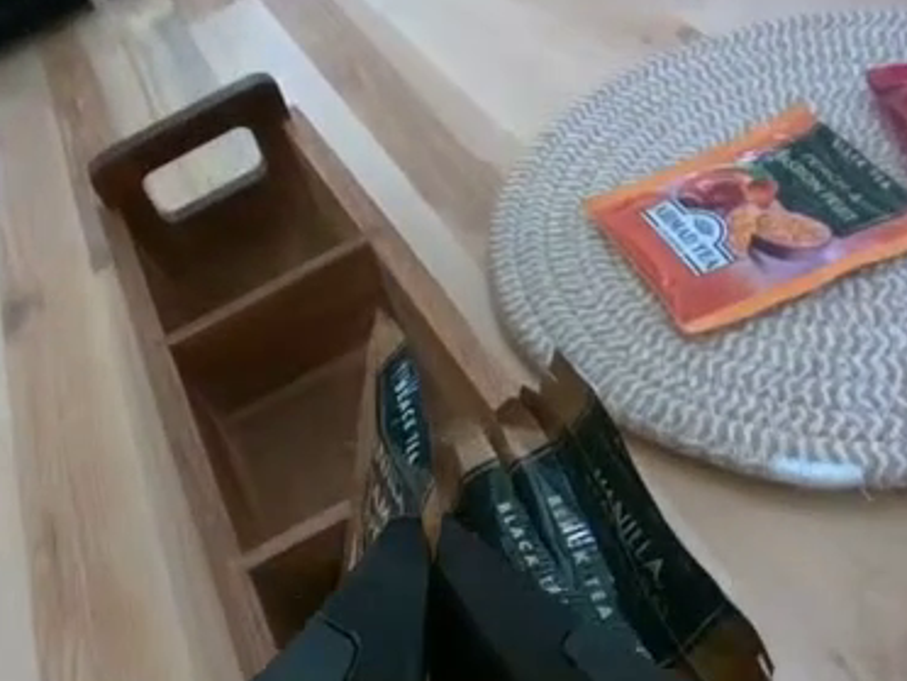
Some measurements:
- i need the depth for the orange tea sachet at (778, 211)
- 231 millimeters
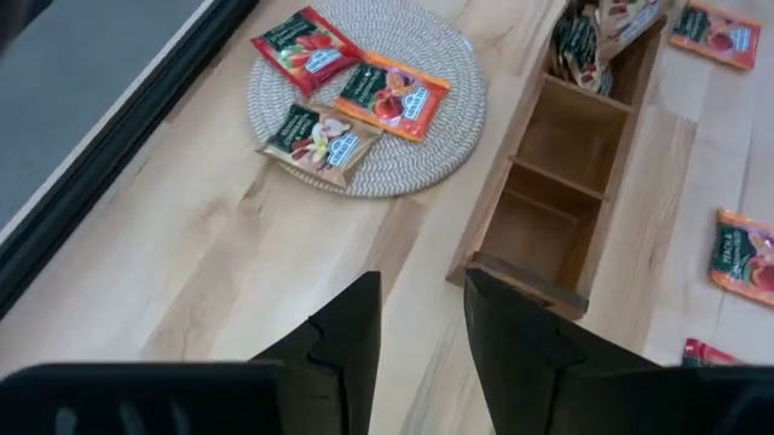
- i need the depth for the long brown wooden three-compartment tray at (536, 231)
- 289 millimeters
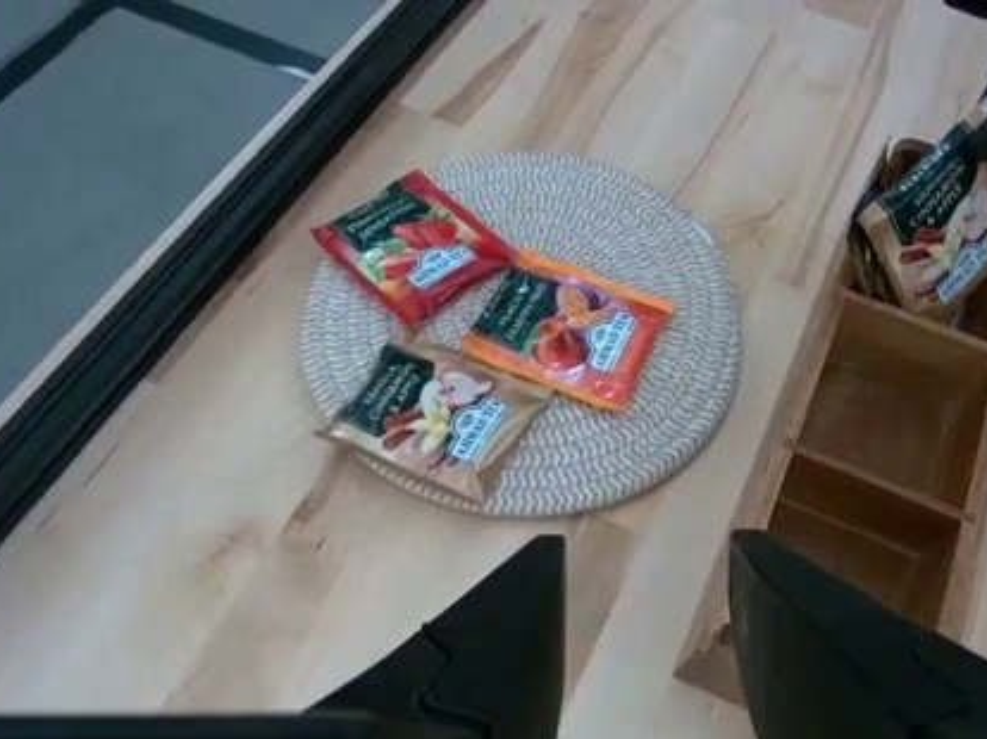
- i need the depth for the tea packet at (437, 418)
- 315 millimeters
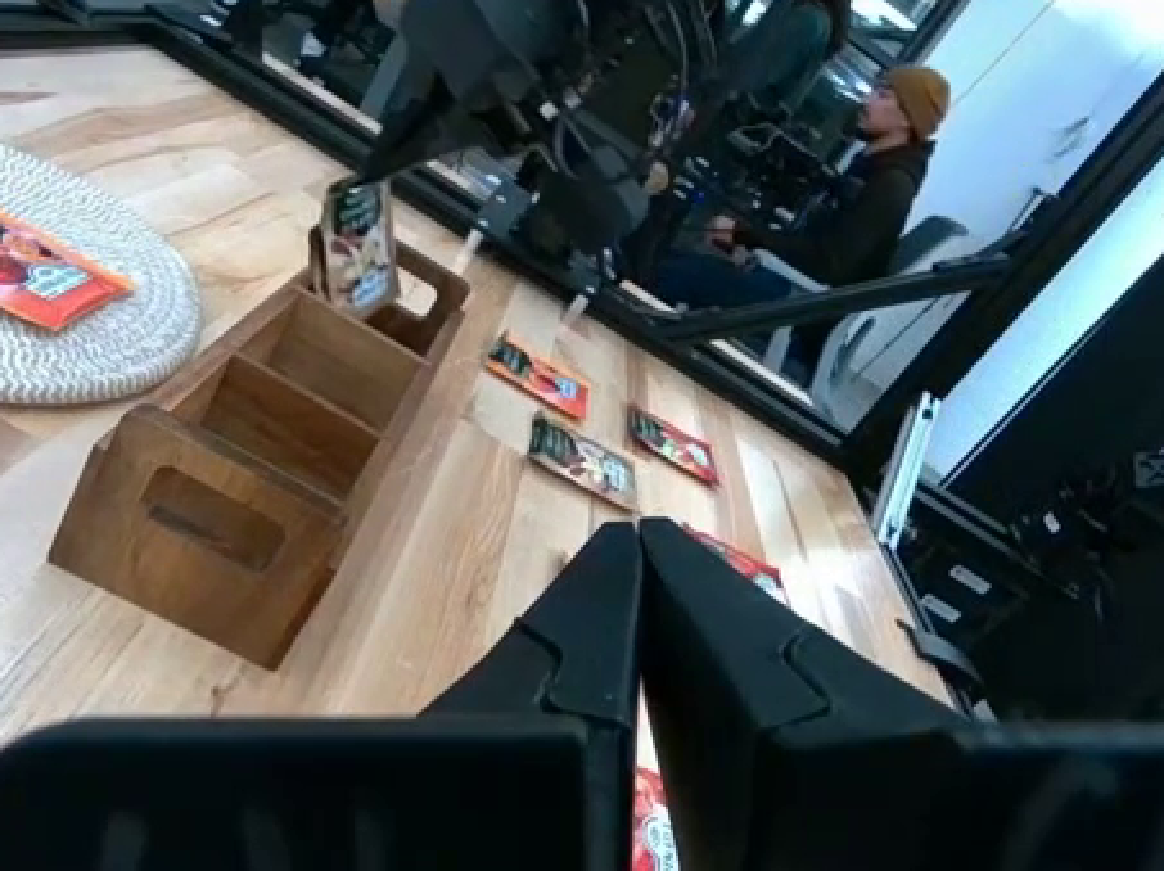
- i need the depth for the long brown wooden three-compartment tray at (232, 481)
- 237 millimeters
